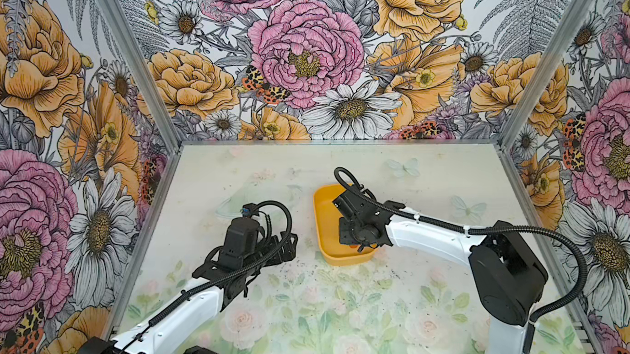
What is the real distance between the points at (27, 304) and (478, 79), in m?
1.25
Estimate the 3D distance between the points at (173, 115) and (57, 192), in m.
0.52
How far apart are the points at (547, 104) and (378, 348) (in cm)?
86.2
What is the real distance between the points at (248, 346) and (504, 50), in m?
1.06
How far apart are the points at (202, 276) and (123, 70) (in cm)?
69.6
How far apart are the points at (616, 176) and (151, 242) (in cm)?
120.1
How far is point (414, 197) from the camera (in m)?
1.10
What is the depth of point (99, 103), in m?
0.87
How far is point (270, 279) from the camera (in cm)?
91.5
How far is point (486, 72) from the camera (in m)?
1.07
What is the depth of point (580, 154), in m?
0.92
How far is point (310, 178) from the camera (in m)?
1.14
